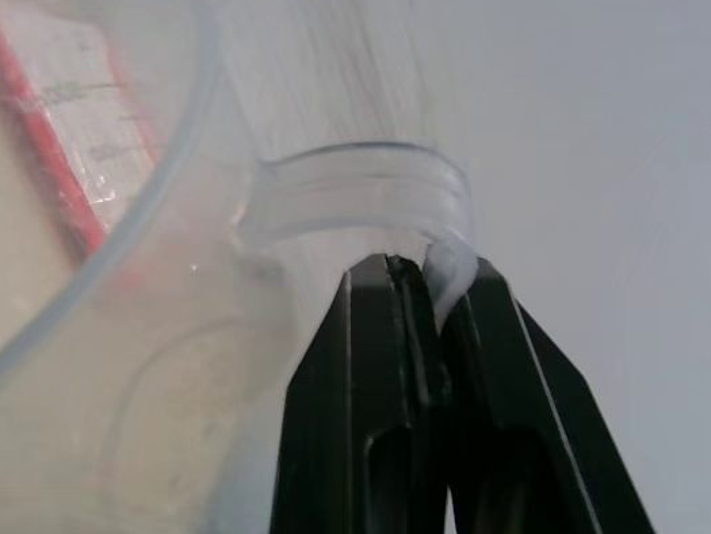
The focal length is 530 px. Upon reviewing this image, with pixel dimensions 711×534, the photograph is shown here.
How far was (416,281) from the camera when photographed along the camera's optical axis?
0.076 m

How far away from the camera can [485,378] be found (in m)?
0.062

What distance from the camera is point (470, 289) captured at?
0.072 meters

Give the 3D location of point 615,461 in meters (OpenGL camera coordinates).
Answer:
(0.030, -0.022, -0.061)

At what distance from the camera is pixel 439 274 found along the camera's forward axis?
0.076 metres

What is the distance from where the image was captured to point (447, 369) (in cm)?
6.7

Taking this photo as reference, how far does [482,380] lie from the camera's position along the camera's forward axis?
0.202 feet

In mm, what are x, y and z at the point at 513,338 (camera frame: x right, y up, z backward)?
(20, -9, -67)

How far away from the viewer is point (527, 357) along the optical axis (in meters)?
0.065

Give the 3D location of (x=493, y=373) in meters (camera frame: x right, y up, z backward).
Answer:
(0.016, -0.012, -0.062)

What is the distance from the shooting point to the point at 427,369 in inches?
2.55

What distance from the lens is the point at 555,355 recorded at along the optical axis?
6.8 centimetres
